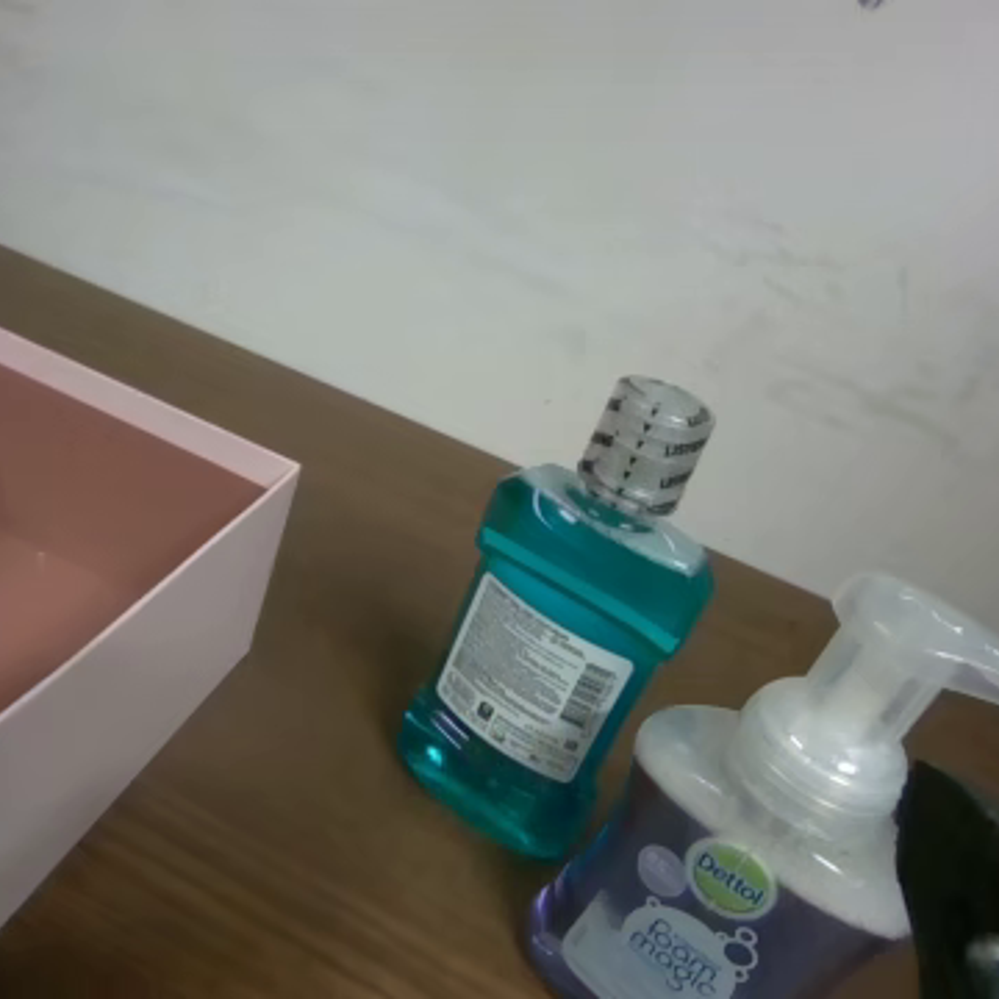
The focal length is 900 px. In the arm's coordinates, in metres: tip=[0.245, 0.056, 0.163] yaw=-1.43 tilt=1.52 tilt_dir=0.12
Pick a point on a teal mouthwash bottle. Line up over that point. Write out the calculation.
Teal mouthwash bottle: at (589, 592)
Spot straight below the gripper: below the image
Gap right in the image ≈ 0.080 m
Gap up in the image ≈ 0.168 m
Image right, in the arm's axes = (cos(yaw), sin(yaw)) = (cos(-1.43), sin(-1.43)) = (0.140, -0.990)
Image up, in the arm's axes = (-sin(yaw), cos(yaw)) = (0.990, 0.140)
Move = gap right * image right + gap up * image up = 0.080 * (0.140, -0.990) + 0.168 * (0.990, 0.140) = (0.178, -0.056) m
Goal = tip + move = (0.245, 0.056) + (0.178, -0.056) = (0.423, 0.000) m
Distance to move = sqrt(0.178^2 + (-0.056)^2) = 0.187 m
Lined up to begin with (within 0.02 m)? 0.187 >= 0.02, so no
